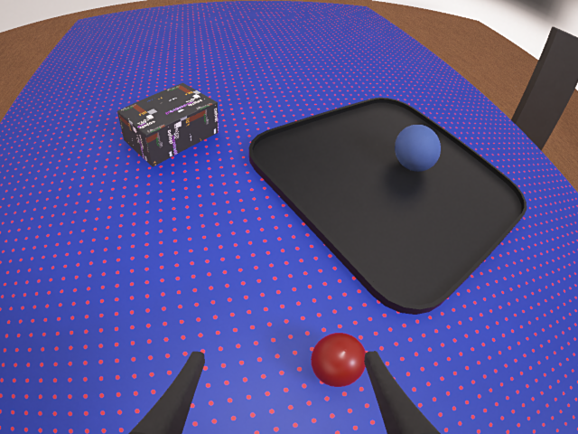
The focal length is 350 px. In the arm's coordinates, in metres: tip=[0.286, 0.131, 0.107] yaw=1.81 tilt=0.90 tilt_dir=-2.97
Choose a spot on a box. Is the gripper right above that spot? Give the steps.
Box: at (168, 122)
Where the gripper would land, going straight down: (274, 395)
Error right in the picture ≈ -0.126 m
Error up in the picture ≈ 0.261 m
Picture right, in the arm's axes = (cos(yaw), sin(yaw)) = (cos(1.81), sin(1.81)) = (-0.237, 0.972)
Picture up, in the arm's axes = (-sin(yaw), cos(yaw)) = (-0.972, -0.237)
Move = error right · picture right + error up · picture up = -0.126 · (-0.237, 0.972) + 0.261 · (-0.972, -0.237) = (-0.224, -0.184) m
New position = tip + move = (0.286, 0.131) + (-0.224, -0.184) = (0.062, -0.053) m
Length of the move = √((-0.224)² + (-0.184)²) = 0.290 m
Lined up (within 0.02 m)? 0.290 ≥ 0.02, so no
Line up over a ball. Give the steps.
Ball: at (338, 360)
Where the gripper would land, going straight down: (274, 395)
Error right in the picture ≈ 0.039 m
Error up in the picture ≈ 0.015 m
Picture right, in the arm's axes = (cos(yaw), sin(yaw)) = (cos(1.81), sin(1.81)) = (-0.237, 0.972)
Picture up, in the arm's axes = (-sin(yaw), cos(yaw)) = (-0.972, -0.237)
Move = error right · picture right + error up · picture up = 0.039 · (-0.237, 0.972) + 0.015 · (-0.972, -0.237) = (-0.024, 0.034) m
New position = tip + move = (0.286, 0.131) + (-0.024, 0.034) = (0.262, 0.165) m
Length of the move = √((-0.024)² + 0.034²) = 0.042 m
Lined up before the move (within 0.02 m)? 0.042 ≥ 0.02, so no
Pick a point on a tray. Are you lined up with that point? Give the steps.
Tray: at (388, 202)
Where the gripper would land, going straight down: (274, 395)
Error right in the picture ≈ 0.120 m
Error up in the picture ≈ 0.200 m
Picture right, in the arm's axes = (cos(yaw), sin(yaw)) = (cos(1.81), sin(1.81)) = (-0.237, 0.972)
Picture up, in the arm's axes = (-sin(yaw), cos(yaw)) = (-0.972, -0.237)
Move = error right · picture right + error up · picture up = 0.120 · (-0.237, 0.972) + 0.200 · (-0.972, -0.237) = (-0.223, 0.069) m
New position = tip + move = (0.286, 0.131) + (-0.223, 0.069) = (0.063, 0.200) m
Length of the move = √((-0.223)² + 0.069²) = 0.233 m
Lined up (within 0.02 m)? 0.233 ≥ 0.02, so no
